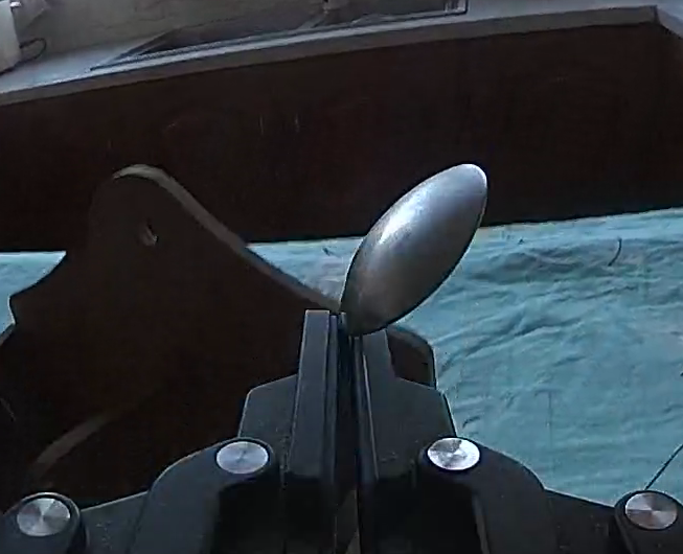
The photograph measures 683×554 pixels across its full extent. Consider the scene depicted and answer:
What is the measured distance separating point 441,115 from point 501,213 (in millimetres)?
226

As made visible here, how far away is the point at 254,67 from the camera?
3.768 feet

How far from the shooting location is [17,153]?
1.348 metres

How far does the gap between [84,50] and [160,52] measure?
463 millimetres

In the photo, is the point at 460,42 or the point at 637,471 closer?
the point at 637,471

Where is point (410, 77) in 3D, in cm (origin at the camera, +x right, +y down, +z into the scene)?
(12.4, -35.1, 110.3)

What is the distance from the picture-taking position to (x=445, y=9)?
1.161 meters

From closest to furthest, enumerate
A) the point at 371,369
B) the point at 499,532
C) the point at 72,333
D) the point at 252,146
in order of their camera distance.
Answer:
the point at 499,532 < the point at 371,369 < the point at 72,333 < the point at 252,146

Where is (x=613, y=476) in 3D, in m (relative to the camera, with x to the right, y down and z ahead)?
(0.120, 0.093, 0.263)

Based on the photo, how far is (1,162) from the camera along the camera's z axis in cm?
134.8

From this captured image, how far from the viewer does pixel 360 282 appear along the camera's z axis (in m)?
0.113

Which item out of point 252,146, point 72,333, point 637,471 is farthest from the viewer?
point 252,146

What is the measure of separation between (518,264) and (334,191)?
2.794ft

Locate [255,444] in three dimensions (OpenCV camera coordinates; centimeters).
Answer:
(-1.2, 2.3, 8.6)

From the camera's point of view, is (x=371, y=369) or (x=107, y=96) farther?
(x=107, y=96)

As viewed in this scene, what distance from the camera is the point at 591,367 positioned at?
32.7 centimetres

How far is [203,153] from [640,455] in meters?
1.124

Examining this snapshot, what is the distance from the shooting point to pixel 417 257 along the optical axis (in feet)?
0.372

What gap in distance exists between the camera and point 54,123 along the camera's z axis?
50.75 inches

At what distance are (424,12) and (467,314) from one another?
95.7cm

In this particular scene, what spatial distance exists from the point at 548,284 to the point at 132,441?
31.2 centimetres

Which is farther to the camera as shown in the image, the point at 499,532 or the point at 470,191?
the point at 470,191

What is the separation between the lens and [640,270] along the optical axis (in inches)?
15.28
